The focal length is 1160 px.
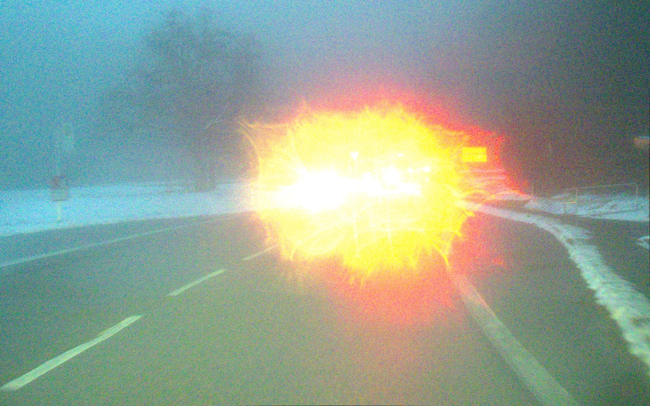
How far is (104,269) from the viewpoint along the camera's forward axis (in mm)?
17689

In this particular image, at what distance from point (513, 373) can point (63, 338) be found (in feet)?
13.3

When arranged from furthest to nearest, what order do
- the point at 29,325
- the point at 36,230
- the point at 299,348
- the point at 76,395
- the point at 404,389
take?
the point at 36,230, the point at 29,325, the point at 299,348, the point at 404,389, the point at 76,395

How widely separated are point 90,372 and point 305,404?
6.23ft

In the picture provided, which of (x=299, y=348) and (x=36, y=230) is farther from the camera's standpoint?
(x=36, y=230)

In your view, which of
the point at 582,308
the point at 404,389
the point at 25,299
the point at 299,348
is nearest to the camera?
the point at 404,389

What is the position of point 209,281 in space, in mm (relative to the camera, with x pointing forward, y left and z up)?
(15939, 1559, -1133)

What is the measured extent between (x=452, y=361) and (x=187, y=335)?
2573mm

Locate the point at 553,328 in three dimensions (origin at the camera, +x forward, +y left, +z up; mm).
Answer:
(12274, -2434, -1363)

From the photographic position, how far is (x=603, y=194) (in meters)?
52.7

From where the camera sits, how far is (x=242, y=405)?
297 inches

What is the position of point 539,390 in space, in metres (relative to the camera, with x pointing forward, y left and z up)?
(8.52, -1.59, -1.40)

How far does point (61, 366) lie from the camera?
8.81 metres

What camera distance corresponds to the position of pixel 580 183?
183 feet

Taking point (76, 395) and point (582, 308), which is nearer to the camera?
point (76, 395)

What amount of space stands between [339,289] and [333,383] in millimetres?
7231

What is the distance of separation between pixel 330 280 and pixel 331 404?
884cm

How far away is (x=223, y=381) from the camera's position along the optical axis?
844 cm

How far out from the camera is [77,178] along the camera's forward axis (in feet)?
112

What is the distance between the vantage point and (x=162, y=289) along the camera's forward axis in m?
14.4

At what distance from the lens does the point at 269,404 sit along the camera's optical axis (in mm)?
7682

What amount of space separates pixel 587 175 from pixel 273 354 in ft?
157

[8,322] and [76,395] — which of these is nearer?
[76,395]
